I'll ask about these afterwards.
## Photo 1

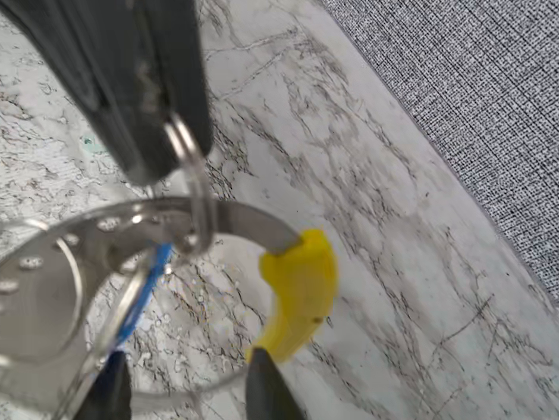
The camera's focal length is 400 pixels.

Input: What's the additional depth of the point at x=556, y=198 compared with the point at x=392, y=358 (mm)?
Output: around 140 millimetres
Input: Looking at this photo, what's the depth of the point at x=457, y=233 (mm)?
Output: around 526 millimetres
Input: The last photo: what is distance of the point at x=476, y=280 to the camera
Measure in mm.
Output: around 505 millimetres
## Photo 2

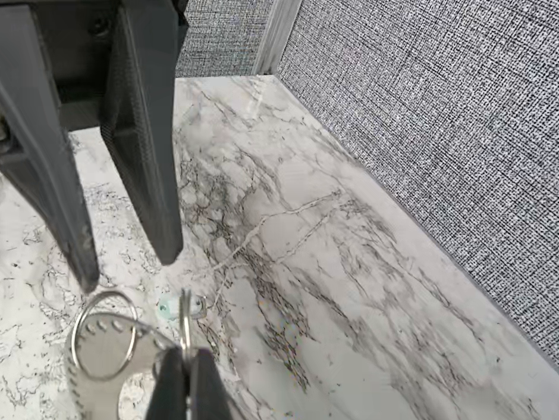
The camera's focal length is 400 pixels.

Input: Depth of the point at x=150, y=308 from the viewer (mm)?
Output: around 420 millimetres
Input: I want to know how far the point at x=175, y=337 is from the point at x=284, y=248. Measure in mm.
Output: around 191 millimetres
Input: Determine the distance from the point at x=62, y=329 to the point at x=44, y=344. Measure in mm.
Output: around 19 millimetres
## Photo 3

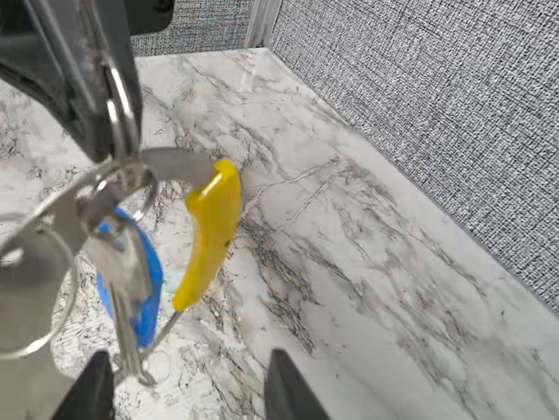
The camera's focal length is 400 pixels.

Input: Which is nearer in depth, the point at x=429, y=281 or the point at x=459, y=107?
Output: the point at x=429, y=281
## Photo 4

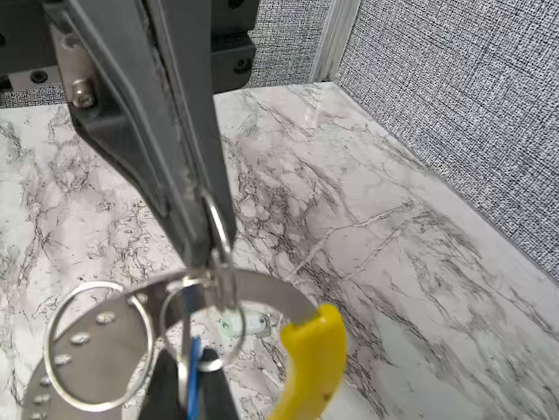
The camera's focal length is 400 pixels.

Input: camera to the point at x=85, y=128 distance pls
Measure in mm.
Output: around 116 millimetres
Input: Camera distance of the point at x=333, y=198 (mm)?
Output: around 614 millimetres
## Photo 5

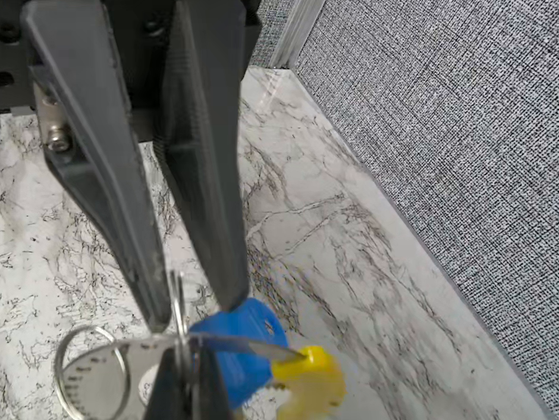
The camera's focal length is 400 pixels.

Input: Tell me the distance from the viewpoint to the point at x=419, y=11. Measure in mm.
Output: around 695 millimetres
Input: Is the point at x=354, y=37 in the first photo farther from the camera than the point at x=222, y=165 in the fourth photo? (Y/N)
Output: Y
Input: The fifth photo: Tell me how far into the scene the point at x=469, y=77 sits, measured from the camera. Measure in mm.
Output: around 656 millimetres
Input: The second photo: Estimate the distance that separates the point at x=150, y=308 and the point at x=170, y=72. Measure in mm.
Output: around 341 millimetres
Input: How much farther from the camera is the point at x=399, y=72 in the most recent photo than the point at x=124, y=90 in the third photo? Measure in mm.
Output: 676 millimetres
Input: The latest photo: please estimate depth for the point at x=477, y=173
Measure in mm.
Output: around 675 millimetres
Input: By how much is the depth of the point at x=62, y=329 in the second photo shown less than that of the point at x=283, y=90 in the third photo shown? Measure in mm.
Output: 381 millimetres
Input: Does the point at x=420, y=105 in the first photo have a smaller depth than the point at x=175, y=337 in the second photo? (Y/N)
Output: N
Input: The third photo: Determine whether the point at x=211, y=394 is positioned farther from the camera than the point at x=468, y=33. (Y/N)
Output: N
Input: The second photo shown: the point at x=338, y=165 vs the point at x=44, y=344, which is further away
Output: the point at x=338, y=165
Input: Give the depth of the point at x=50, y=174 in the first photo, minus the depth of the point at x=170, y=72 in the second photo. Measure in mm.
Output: 188 millimetres
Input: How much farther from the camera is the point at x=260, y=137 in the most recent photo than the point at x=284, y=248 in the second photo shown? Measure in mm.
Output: 156 millimetres
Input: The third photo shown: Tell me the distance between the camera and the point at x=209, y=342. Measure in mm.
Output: around 397 millimetres
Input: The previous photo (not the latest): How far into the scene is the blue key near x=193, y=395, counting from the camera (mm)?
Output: around 81 millimetres
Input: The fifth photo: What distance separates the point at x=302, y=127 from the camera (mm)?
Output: around 777 millimetres
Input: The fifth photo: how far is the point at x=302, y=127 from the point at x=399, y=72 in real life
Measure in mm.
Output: around 189 millimetres
